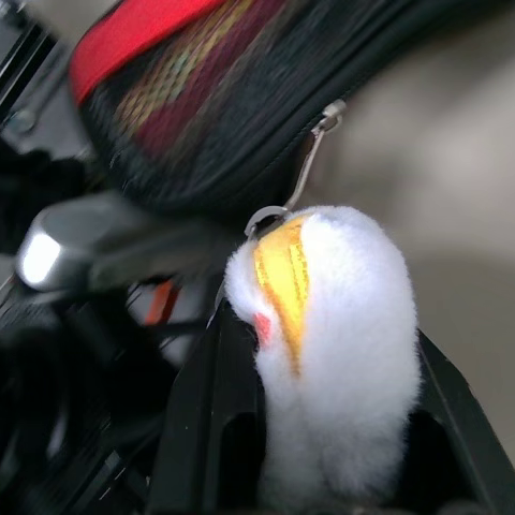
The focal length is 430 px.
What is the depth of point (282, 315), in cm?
6.8
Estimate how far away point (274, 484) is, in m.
0.063
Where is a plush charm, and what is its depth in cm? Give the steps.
Pixel: (321, 287)
Opposite edges: (257, 370), (415, 344)
Apparent size = √((415 − 257)² + (370 − 344)²) = 160 px
Physical size ≈ 2.5 cm
Distance = focal length × physical size / apparent size = 430 × 2.5 / 160 = 6.7 cm
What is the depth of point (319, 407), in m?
0.061
